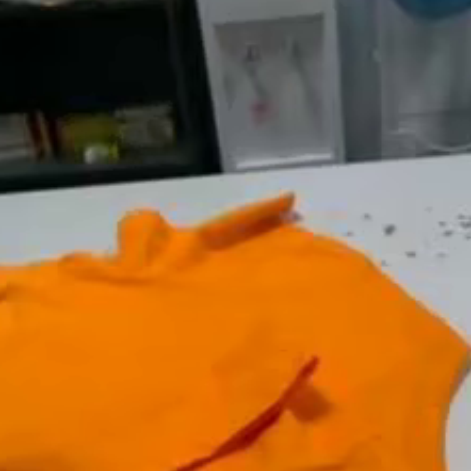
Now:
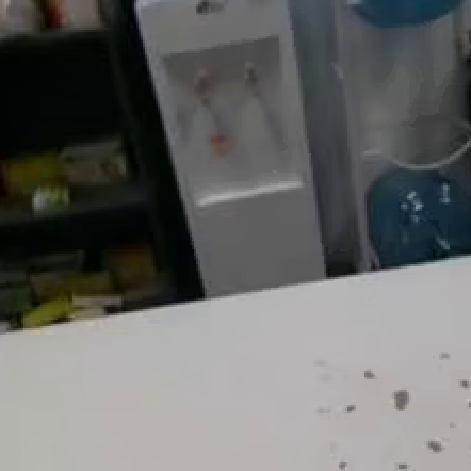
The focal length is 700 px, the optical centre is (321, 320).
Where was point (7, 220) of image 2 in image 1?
[60, 169]
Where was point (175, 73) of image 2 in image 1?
[226, 41]
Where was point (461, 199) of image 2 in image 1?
out of view
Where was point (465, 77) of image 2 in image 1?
out of view
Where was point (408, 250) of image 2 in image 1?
hidden
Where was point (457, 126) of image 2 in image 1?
out of view
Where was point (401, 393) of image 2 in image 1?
[388, 226]
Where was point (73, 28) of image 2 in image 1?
out of view
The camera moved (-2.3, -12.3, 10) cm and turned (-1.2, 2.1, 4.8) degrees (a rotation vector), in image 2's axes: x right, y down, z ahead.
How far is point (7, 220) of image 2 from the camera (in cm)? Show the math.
Match in image 1: (60, 169)
Lens distortion: small
With the camera's turn undone = (60, 169) rotated by (1.2, -2.1, -4.8) degrees = (16, 175)
Disparity in y = 175 - 220 = -45 px
Pixels from centre = 175 - 320 = -145 px
Depth = (focal length × move down - pixels from centre × move ahead) / disparity = (700 × (-12.3) - (-145) × 10) / (-45) = (-8610 - (-1450)) / (-45) = -7160 / (-45) = 159.1 cm
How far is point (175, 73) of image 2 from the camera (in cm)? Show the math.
Match in image 1: (226, 41)
Lens distortion: small
With the camera's turn undone = (226, 41) rotated by (1.2, -2.1, -4.8) degrees = (175, 32)
Disparity in y = 32 - 73 = -41 px
Pixels from centre = 32 - 320 = -288 px
Depth = (focal length × move down - pixels from centre × move ahead) / disparity = (700 × (-12.3) - (-288) × 10) / (-41) = (-8610 - (-2880)) / (-41) = -5730 / (-41) = 139.8 cm
